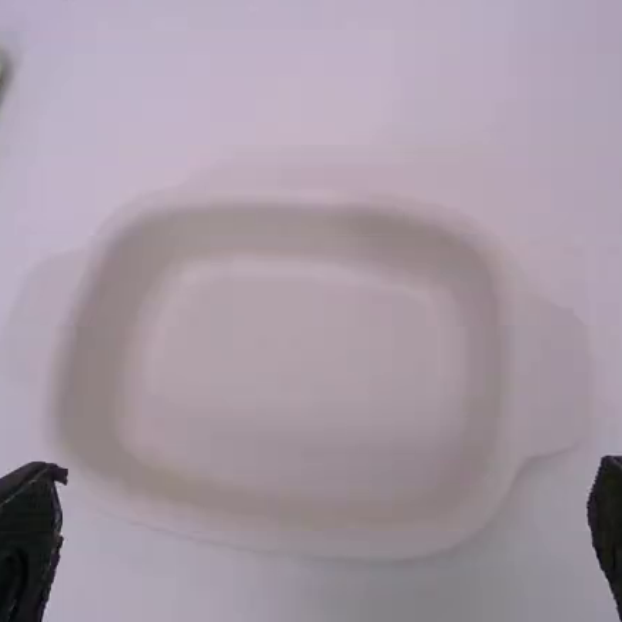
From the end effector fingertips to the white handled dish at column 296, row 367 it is 16.4 centimetres.
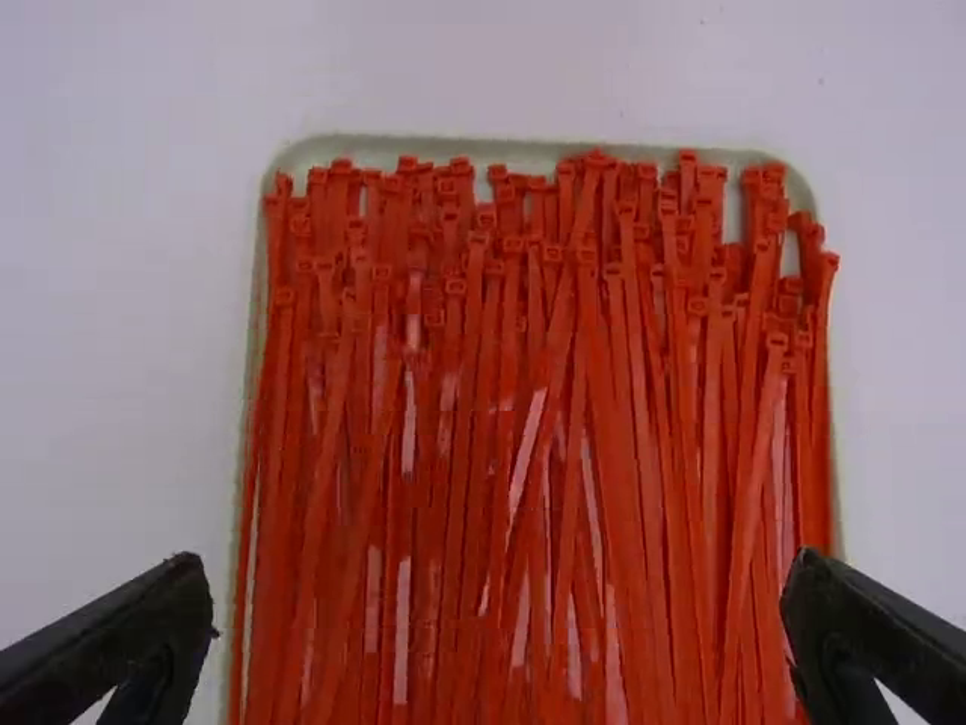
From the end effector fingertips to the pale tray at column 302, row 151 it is 24.6 centimetres.
